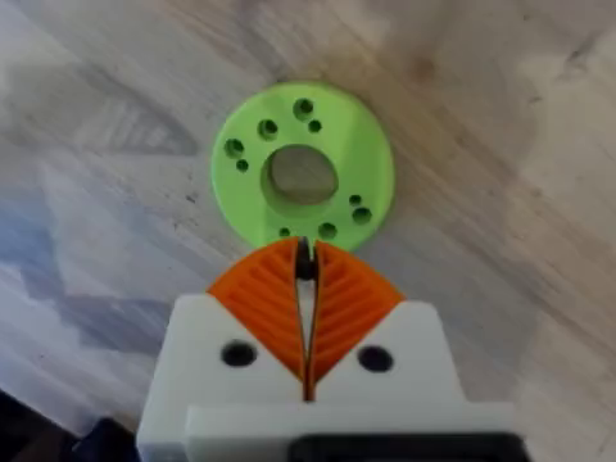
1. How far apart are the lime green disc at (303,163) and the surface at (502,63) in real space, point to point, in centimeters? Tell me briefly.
~10.2 cm
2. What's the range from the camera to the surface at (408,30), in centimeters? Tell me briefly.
Roughly 20.8 cm from the viewpoint.
